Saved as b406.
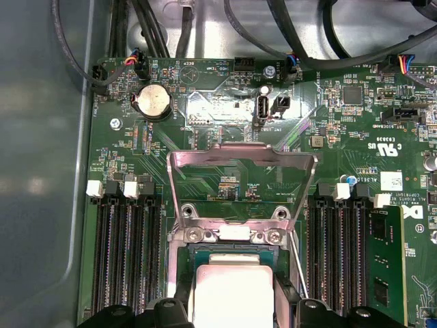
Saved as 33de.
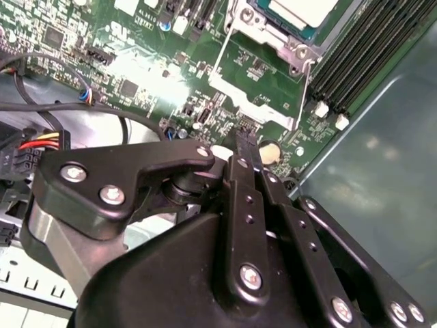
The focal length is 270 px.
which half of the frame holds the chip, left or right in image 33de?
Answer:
Left.
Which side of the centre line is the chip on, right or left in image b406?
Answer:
Right.
